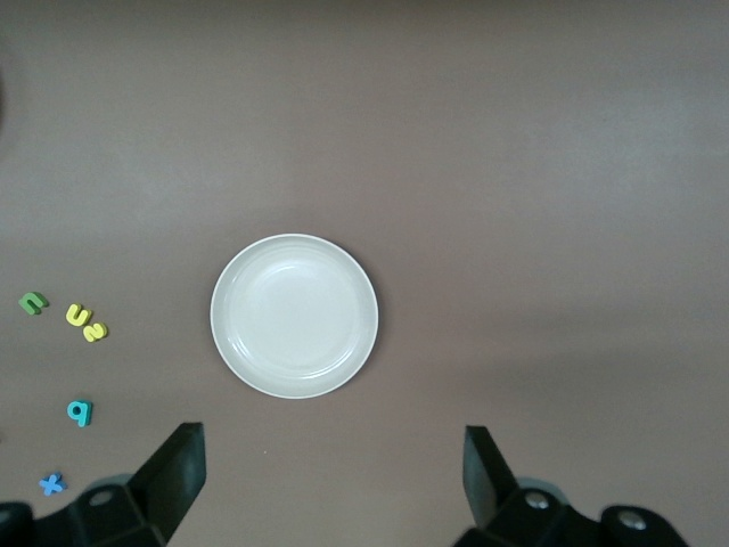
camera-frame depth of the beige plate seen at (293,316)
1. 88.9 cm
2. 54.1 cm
2.
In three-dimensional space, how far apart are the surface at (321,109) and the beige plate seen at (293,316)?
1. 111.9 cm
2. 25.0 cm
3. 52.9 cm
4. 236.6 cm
2.
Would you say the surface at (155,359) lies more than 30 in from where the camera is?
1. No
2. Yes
1.
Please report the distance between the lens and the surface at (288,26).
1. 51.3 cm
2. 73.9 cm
1.
